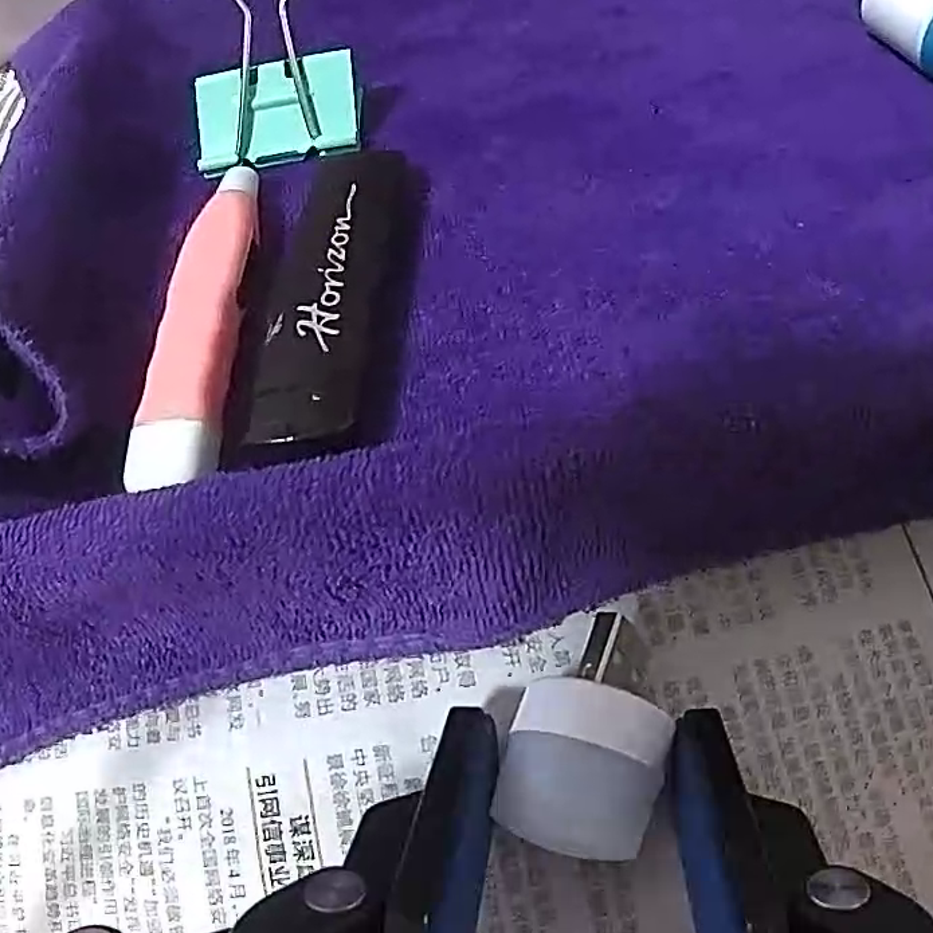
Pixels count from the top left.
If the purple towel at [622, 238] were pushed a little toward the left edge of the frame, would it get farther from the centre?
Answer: No.
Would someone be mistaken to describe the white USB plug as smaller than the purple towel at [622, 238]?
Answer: No.
